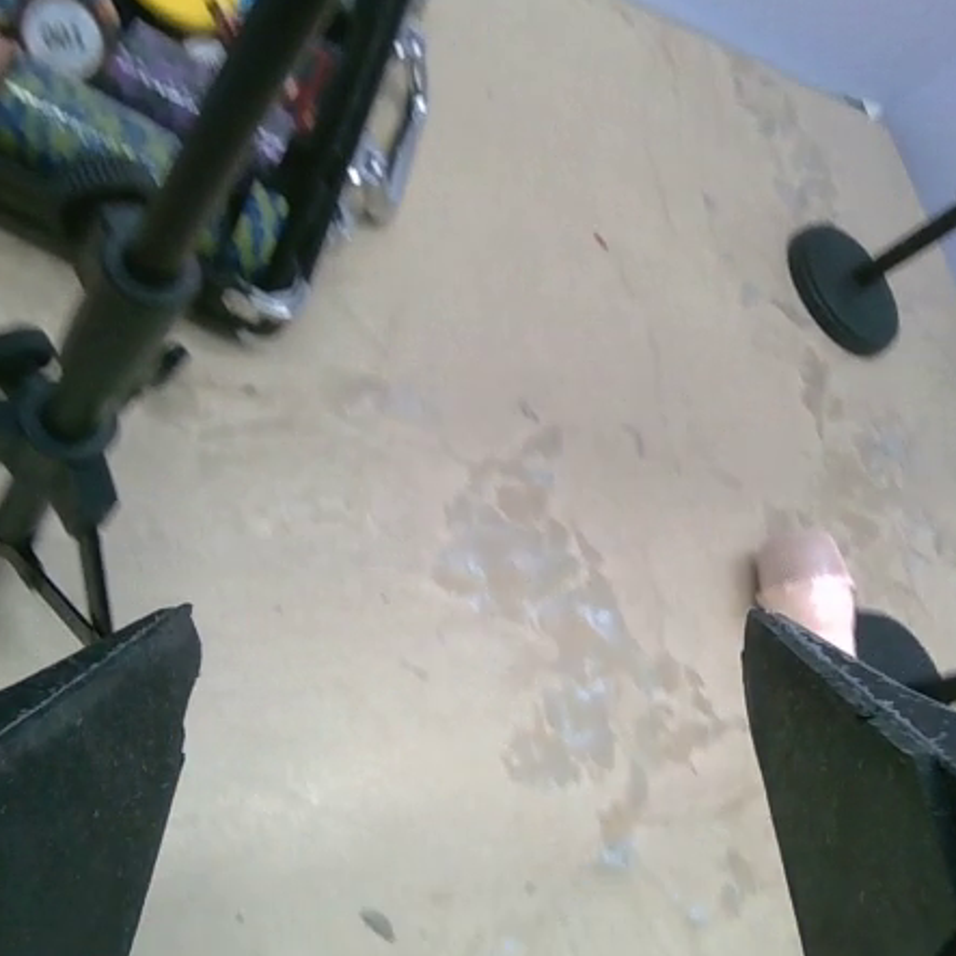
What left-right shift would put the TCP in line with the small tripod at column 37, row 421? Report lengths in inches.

Left by 4 in.

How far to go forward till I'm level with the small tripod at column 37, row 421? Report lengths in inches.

3 in.

